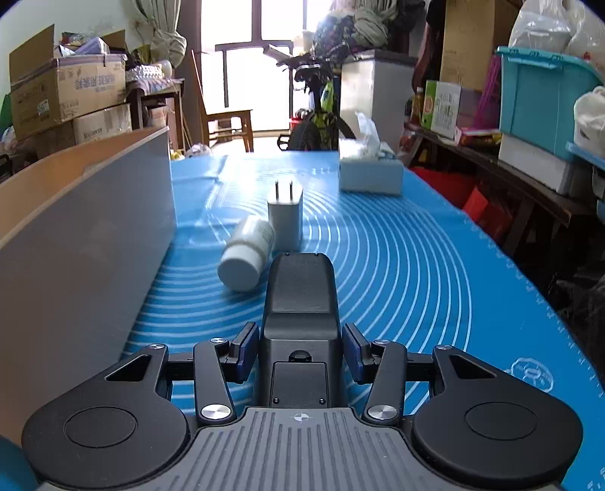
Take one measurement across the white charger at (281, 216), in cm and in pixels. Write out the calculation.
True size ≈ 2.9 cm
Edge pixels: (268, 216), (302, 216)
Apparent size = 302 - 268 = 34 px
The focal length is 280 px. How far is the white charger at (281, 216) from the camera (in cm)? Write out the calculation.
Depth = focal length · true size / apparent size = 280 · 2.9 / 34 = 23.9 cm
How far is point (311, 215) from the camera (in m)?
0.326
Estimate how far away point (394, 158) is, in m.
0.359
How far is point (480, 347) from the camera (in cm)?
16.9
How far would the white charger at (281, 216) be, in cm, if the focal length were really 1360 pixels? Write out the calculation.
Depth = focal length · true size / apparent size = 1360 · 2.9 / 34 = 116.0 cm
